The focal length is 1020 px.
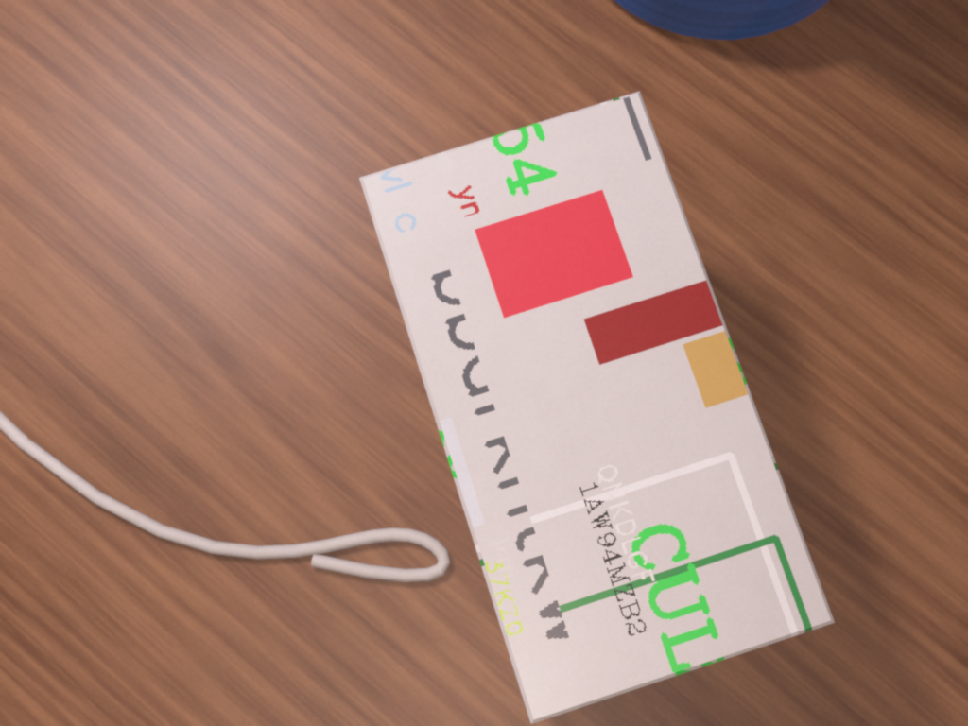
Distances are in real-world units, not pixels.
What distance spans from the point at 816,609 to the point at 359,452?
0.14 metres

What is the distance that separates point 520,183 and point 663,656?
10.8cm

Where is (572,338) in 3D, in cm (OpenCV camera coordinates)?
(2.0, -0.5, 22.6)

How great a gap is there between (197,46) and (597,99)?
12.6cm

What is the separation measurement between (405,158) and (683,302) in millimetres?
120

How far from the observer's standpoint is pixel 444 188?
0.23 metres

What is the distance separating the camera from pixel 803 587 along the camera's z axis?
217mm

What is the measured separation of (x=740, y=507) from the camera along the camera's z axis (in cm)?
22.0

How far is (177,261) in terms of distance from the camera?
308 millimetres

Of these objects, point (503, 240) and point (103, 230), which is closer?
point (503, 240)

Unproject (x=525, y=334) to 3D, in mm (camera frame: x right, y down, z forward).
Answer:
(9, -6, 226)

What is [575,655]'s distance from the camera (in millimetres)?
215

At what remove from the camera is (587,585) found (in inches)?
8.56

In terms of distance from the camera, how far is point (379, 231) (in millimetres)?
230

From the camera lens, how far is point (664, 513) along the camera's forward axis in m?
0.22

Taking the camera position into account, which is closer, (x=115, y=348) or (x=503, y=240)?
(x=503, y=240)

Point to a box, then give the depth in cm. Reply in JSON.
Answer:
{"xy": [592, 407], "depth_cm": 22.4}

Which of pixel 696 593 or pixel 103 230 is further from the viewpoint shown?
pixel 103 230
